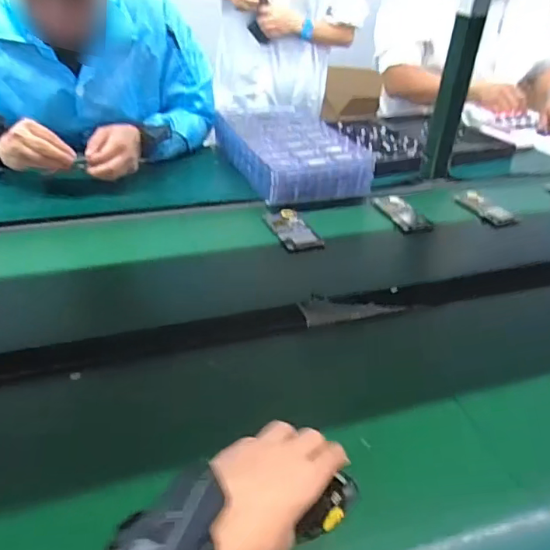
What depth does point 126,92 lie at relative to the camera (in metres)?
1.080

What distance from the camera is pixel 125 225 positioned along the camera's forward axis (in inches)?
34.12

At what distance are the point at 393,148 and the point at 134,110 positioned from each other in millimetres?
567

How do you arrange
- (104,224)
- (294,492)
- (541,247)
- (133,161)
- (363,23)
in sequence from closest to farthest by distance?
(294,492) < (104,224) < (133,161) < (541,247) < (363,23)

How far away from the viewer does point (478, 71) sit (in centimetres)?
153.9

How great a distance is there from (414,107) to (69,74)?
103.4cm

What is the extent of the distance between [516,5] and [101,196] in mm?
1265

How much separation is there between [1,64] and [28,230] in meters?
0.394

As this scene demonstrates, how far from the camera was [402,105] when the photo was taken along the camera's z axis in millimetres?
1631

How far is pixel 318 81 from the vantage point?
1605 millimetres

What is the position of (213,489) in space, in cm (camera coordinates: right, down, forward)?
(-3.5, 12.2, 29.8)

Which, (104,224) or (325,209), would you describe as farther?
(325,209)

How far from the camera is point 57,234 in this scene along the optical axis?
82.0 cm

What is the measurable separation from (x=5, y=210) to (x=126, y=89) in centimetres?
34.3

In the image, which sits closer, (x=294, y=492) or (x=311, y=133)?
(x=294, y=492)

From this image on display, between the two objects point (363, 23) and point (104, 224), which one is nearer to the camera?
point (104, 224)

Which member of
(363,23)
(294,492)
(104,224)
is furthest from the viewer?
(363,23)

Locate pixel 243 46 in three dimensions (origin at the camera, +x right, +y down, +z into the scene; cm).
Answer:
(-9.1, -66.2, 151.2)

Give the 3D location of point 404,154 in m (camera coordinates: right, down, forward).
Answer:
(0.293, -0.274, 1.184)

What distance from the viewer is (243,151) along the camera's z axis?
3.457 feet

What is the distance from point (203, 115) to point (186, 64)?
115mm

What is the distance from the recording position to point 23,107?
1.023 m

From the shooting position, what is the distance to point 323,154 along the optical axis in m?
0.992
